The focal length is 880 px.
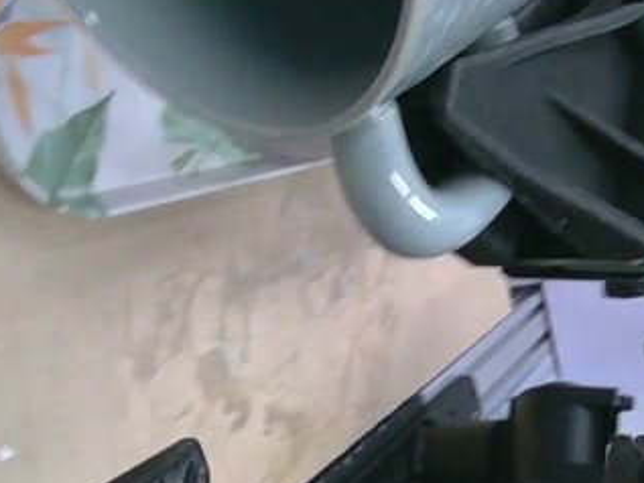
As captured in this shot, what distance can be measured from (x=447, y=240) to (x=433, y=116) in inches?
1.02

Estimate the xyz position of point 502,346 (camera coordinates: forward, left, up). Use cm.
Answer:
(75.6, -16.1, -9.2)

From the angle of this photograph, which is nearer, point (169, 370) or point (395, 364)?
point (169, 370)

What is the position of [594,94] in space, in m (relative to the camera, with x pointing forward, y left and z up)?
(0.211, -0.068, 0.037)

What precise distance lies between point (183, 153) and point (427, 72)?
0.31 metres

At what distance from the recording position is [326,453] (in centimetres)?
52.6

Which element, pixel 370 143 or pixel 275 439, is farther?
pixel 275 439

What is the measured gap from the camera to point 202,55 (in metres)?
0.18

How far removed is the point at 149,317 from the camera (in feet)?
1.40

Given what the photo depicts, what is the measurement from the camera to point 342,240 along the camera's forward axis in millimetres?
572

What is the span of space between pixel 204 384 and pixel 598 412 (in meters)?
0.24

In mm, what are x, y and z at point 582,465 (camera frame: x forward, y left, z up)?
(495, -154, -133)

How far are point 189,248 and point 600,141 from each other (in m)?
0.28

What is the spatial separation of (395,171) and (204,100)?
0.125 feet

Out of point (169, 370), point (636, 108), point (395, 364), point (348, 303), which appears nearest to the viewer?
point (636, 108)

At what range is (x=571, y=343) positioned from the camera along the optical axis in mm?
842

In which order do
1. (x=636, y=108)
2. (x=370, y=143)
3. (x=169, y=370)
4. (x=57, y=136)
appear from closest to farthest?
(x=370, y=143) < (x=636, y=108) < (x=57, y=136) < (x=169, y=370)

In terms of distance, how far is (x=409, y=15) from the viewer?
0.446ft

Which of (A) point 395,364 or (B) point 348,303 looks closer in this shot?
(B) point 348,303

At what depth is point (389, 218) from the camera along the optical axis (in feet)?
0.57

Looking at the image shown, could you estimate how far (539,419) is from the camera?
0.52 metres

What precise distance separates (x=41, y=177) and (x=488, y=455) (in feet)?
1.05

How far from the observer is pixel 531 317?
82.1cm
